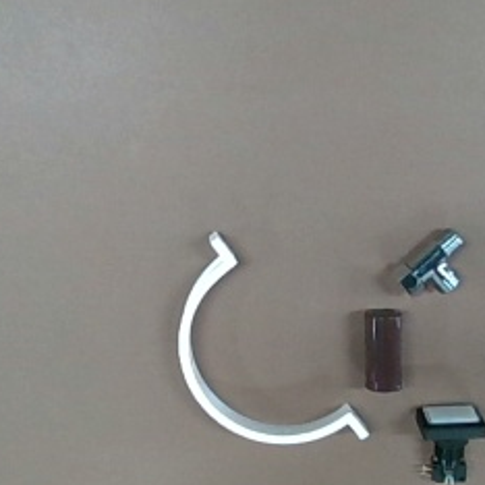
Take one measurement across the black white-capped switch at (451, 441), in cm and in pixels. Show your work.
Real span ~ 6.7 cm
Opposite edges: (451, 403), (451, 483)
Apparent span = 483 - 403 = 80 px
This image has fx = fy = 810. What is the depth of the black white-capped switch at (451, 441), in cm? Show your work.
Depth = focal length * real span / apparent span = 810 * 6.7 / 80 = 67.8 cm
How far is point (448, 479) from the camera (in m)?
0.65
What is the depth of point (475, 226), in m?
0.63
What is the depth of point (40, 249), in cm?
62.5
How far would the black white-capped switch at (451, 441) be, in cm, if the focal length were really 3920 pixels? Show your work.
Depth = focal length * real span / apparent span = 3920 * 6.7 / 80 = 328.3 cm
